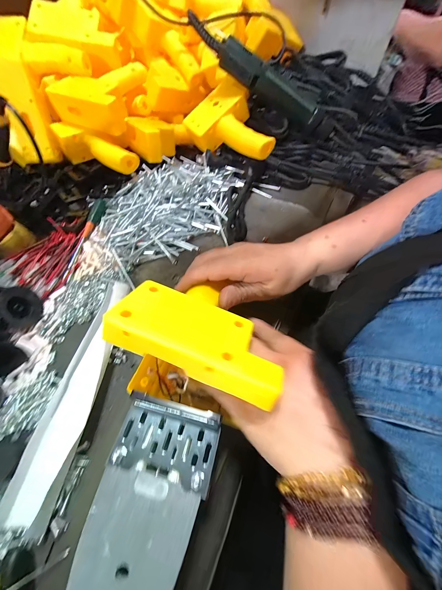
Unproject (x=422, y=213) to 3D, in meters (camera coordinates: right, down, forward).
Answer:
(0.144, -0.059, 0.166)

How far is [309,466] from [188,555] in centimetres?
13.3

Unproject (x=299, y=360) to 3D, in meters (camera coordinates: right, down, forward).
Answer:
(0.060, 0.051, 0.179)

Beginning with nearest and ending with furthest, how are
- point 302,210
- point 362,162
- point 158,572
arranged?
point 158,572
point 302,210
point 362,162

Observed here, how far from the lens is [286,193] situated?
0.386 m

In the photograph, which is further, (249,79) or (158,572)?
(249,79)

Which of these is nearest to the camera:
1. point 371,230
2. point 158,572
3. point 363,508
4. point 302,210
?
point 363,508

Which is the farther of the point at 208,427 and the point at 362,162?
the point at 362,162

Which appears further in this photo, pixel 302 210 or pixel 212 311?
pixel 302 210

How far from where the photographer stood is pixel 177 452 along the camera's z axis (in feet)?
0.574

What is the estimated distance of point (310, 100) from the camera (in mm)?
395

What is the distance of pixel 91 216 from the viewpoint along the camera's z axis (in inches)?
14.03

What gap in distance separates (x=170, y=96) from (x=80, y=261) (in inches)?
12.80

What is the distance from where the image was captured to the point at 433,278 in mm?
139

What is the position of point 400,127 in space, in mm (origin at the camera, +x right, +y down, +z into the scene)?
(388, -362, 504)

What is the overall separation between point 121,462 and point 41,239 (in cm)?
35.8

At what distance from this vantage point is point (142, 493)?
0.528 feet

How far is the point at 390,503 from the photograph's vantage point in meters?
0.116

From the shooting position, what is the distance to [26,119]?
0.354 meters

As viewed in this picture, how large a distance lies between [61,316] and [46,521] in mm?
193

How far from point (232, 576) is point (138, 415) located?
0.522 metres

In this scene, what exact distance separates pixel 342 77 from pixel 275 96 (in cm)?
20.0

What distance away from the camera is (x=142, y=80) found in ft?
1.355
